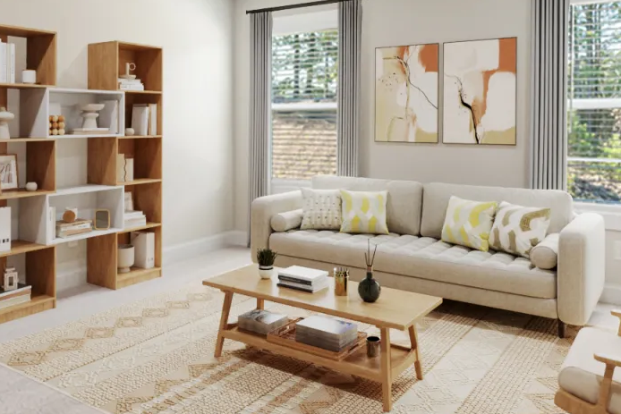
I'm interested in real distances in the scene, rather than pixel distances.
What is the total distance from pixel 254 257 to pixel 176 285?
781 mm

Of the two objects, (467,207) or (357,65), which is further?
(357,65)

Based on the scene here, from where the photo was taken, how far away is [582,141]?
203 inches

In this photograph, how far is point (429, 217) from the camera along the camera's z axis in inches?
208

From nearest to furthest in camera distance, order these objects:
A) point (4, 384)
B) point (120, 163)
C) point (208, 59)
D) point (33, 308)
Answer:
point (4, 384), point (33, 308), point (120, 163), point (208, 59)

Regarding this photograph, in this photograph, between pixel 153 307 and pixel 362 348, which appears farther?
pixel 153 307

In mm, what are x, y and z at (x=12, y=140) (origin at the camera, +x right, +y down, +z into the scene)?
(-1986, -437, 4004)

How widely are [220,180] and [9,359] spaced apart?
339 cm

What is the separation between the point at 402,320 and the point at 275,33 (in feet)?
13.5

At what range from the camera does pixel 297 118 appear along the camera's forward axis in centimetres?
645

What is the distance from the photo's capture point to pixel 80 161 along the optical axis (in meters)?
4.97

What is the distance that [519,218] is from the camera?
15.1 ft

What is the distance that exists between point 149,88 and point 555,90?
10.5 ft

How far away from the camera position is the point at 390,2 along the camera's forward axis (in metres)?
5.69

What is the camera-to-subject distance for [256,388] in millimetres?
3264

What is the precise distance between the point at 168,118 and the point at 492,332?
10.6ft

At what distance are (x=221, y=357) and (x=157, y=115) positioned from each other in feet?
7.93

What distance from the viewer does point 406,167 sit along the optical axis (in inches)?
228

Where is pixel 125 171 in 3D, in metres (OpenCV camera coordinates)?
(-1.55, -0.30, 5.19)

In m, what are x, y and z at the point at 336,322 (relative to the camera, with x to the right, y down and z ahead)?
(0.11, 0.59, 3.51)

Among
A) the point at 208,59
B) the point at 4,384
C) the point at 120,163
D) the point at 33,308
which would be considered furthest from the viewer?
the point at 208,59

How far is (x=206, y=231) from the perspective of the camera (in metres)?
6.42

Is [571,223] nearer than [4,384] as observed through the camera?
No
